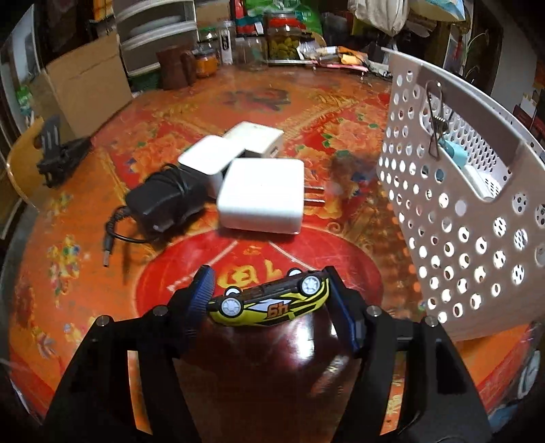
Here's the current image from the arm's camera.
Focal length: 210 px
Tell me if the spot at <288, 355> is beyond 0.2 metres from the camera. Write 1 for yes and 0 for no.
0
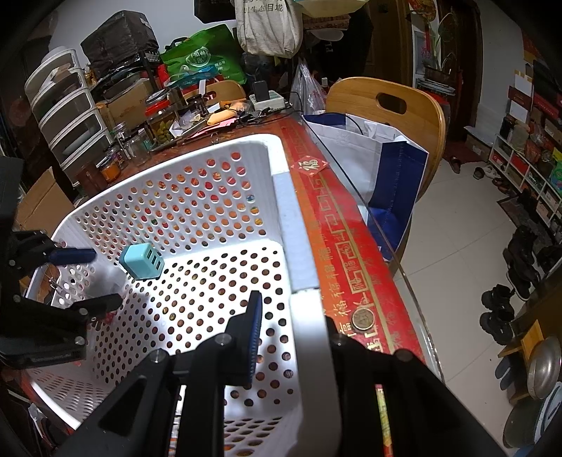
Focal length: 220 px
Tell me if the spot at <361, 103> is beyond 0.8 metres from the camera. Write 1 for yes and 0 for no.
0
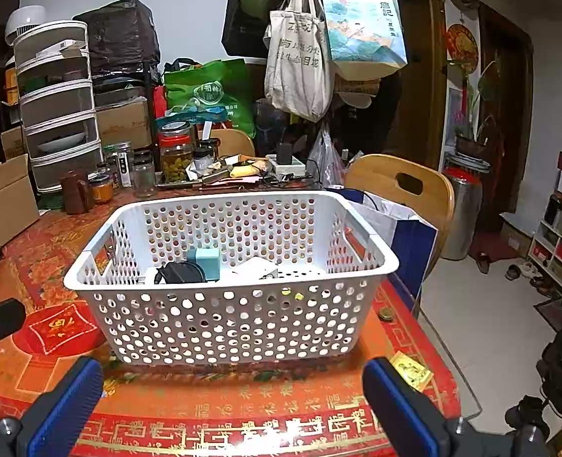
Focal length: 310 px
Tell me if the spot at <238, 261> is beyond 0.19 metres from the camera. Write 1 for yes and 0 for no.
1
